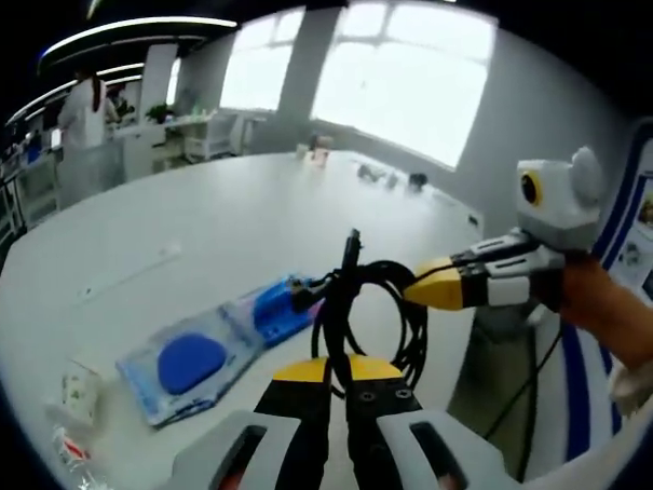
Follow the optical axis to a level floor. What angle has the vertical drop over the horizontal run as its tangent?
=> ~33°
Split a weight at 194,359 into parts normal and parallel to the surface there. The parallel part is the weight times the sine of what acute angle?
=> ~2°
